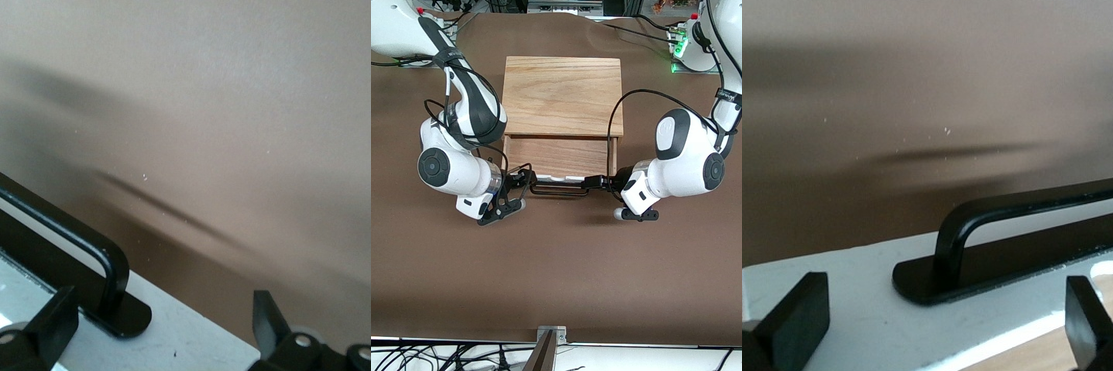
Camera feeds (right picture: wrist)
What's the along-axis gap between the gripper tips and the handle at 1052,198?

Close to 7.5 centimetres.

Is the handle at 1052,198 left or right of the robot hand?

The handle at 1052,198? right.

